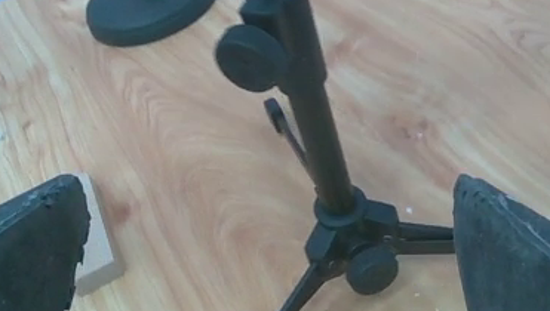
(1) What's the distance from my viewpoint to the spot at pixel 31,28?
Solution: 548 mm
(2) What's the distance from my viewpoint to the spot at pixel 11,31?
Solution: 554 mm
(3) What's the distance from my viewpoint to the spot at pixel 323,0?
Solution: 463 mm
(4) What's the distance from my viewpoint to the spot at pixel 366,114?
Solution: 370 mm
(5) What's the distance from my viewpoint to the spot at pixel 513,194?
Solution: 307 mm
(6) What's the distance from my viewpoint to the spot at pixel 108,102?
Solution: 443 mm
